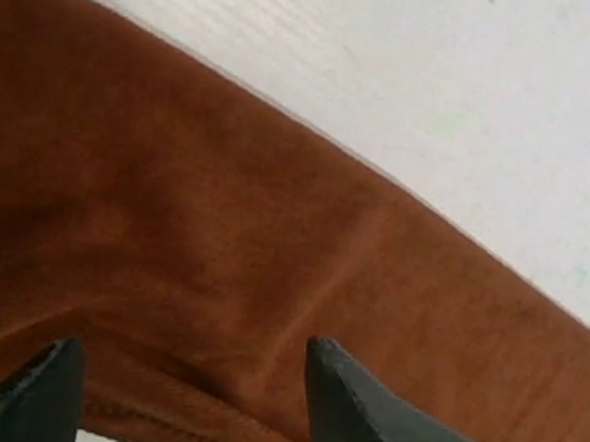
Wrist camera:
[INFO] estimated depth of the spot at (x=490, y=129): 29.9 cm
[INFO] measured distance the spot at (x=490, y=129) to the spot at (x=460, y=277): 6.6 cm
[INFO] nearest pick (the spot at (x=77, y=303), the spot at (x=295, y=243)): The spot at (x=77, y=303)
